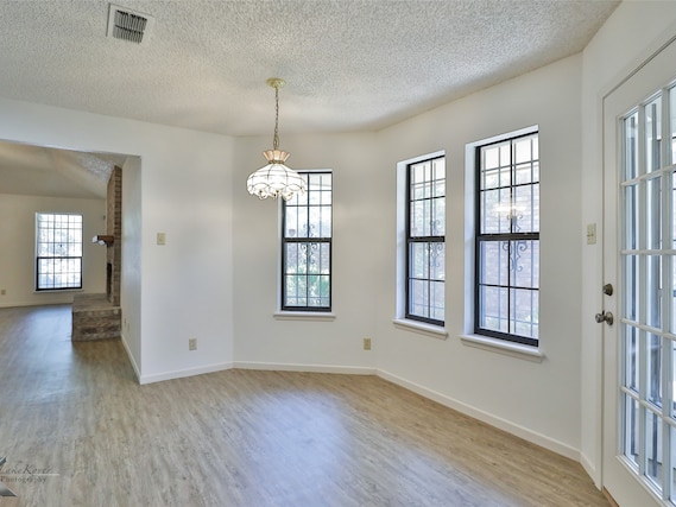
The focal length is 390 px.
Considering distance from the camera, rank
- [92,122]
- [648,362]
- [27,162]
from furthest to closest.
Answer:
[27,162] → [92,122] → [648,362]

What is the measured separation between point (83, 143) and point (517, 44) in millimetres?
3740

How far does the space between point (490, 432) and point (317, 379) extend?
1.77 metres

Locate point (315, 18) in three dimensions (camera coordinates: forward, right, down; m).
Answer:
(2.18, -0.13, -1.32)

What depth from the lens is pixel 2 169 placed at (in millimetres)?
7979

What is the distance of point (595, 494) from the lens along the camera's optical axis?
2.10 m

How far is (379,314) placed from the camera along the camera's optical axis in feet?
13.4

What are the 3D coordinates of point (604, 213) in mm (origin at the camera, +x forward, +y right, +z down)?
(2149, 1487, -226)

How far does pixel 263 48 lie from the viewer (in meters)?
2.48

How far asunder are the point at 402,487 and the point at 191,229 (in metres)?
3.21

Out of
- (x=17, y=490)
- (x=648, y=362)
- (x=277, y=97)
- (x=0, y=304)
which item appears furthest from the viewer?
(x=0, y=304)

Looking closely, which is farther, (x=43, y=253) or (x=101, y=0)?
(x=43, y=253)

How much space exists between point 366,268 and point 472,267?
4.03ft

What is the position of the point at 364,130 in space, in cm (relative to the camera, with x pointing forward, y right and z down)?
(412, 28, -132)

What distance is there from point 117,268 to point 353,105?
15.4ft

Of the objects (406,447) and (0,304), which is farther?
(0,304)

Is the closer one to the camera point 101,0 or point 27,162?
point 101,0

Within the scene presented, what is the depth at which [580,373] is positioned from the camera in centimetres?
245

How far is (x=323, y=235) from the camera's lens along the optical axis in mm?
4349

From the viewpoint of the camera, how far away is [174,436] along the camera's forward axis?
2.79 metres

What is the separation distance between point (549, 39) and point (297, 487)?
3.05 m

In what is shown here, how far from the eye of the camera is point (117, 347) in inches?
213

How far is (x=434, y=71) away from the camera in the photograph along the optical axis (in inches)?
110
